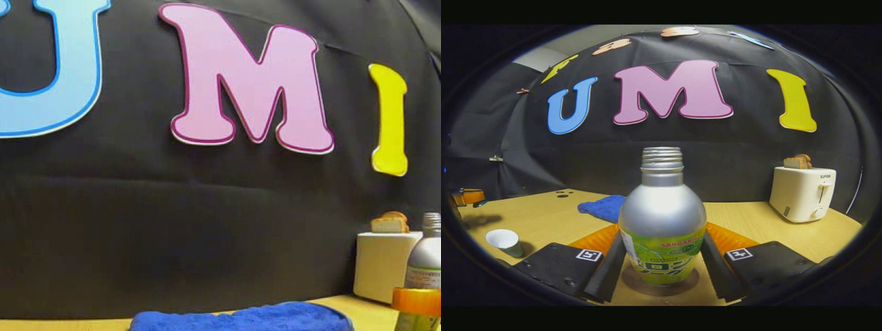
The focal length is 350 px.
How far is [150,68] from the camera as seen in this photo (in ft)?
1.888

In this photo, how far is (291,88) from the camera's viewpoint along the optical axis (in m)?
0.691

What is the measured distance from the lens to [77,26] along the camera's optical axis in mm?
519

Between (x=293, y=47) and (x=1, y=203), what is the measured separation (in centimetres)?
68.1

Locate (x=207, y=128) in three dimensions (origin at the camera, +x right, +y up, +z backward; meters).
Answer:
(-0.020, 0.072, -0.611)

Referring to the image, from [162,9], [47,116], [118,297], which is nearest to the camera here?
[47,116]

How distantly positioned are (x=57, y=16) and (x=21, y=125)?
23.9 centimetres

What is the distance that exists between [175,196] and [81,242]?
0.184 metres

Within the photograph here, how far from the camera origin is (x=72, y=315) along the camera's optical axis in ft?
1.680

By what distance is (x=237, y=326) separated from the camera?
0.508 m

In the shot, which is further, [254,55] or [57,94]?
[254,55]

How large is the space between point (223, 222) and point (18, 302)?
41.0 cm

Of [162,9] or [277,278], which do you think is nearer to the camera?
[162,9]

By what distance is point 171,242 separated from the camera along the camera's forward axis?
0.584 meters

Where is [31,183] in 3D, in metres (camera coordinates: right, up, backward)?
(-0.294, -0.026, -0.477)

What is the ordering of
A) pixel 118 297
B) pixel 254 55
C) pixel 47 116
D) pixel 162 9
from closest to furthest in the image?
pixel 47 116 < pixel 118 297 < pixel 162 9 < pixel 254 55

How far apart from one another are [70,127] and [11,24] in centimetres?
23.7

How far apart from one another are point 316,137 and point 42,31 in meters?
0.557

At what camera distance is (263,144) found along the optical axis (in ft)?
2.166

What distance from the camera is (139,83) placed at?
0.564 meters

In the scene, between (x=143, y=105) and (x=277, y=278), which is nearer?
(x=143, y=105)

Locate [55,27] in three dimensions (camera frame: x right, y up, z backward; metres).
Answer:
(-0.241, 0.282, -0.500)

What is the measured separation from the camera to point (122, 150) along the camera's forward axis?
545mm
